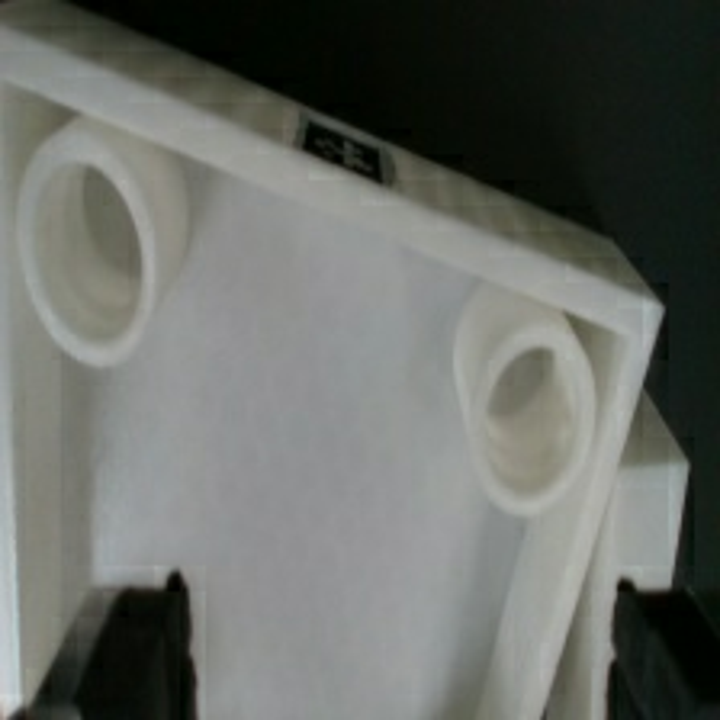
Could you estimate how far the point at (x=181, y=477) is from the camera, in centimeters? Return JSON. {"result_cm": 16.8}
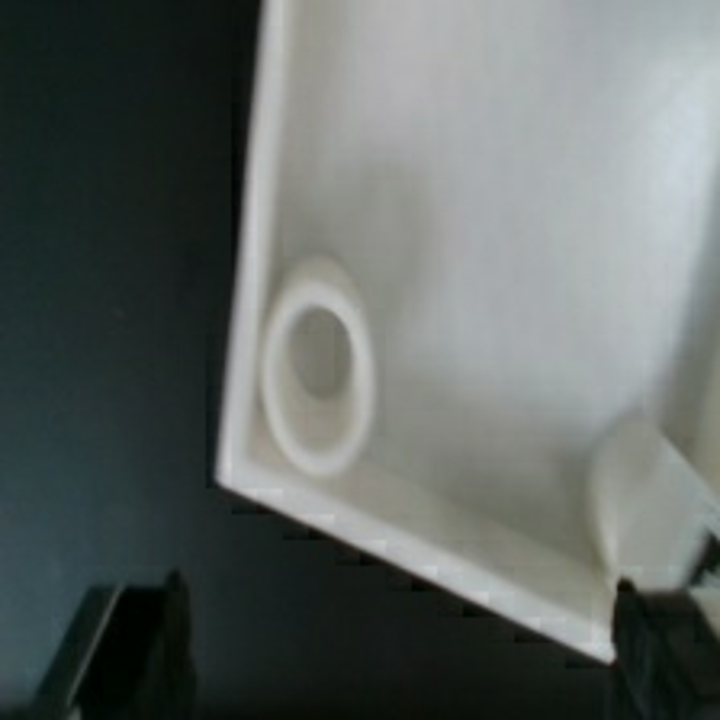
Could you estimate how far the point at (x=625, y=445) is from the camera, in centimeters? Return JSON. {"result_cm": 17.6}
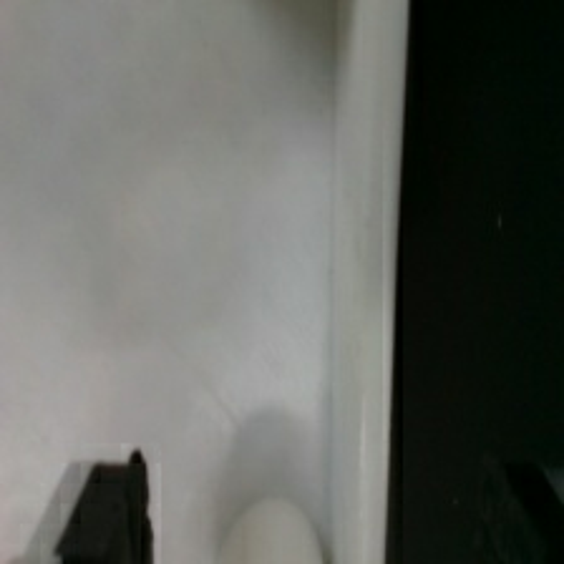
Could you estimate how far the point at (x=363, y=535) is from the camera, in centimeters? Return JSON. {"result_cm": 9.9}
